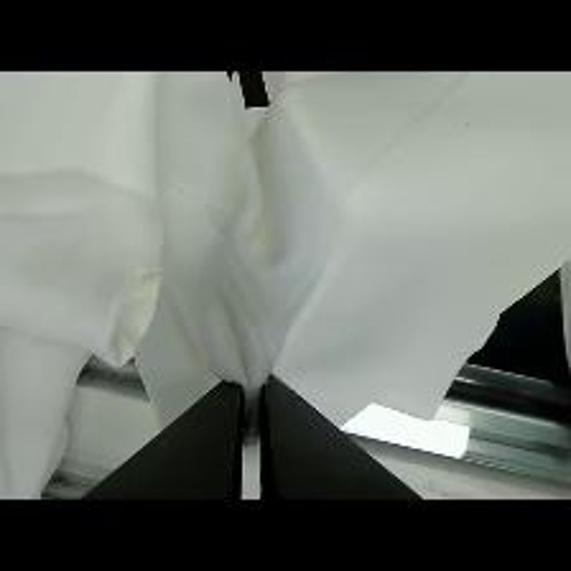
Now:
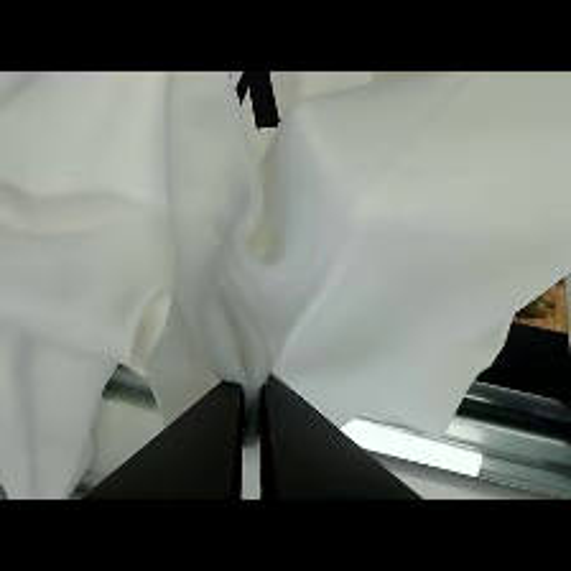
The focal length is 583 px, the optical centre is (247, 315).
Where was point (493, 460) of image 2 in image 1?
[481, 442]
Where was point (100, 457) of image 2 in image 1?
[76, 445]
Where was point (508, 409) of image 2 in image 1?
[498, 391]
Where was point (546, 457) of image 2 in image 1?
[537, 439]
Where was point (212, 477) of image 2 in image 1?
on the gripper
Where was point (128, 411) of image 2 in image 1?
[106, 400]
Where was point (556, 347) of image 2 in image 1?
[548, 328]
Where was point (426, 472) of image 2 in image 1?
[415, 457]
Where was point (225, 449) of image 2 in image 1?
on the gripper
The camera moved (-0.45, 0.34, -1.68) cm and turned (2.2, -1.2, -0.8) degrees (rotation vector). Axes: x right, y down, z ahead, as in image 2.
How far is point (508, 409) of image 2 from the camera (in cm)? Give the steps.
In image 1: (498, 391)
Lens distortion: small
Without the rotation = (498, 391) rotated by (-2.2, 1.2, 0.8) degrees = (513, 418)
Parallax in y = 418 - 409 = 9 px, too small to triangulate
Depth by eye ≈ 36.0 cm
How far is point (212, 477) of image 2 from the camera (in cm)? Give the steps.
In image 1: it moves with the camera, so can't triangulate
Depth by eye ≈ 12.6 cm
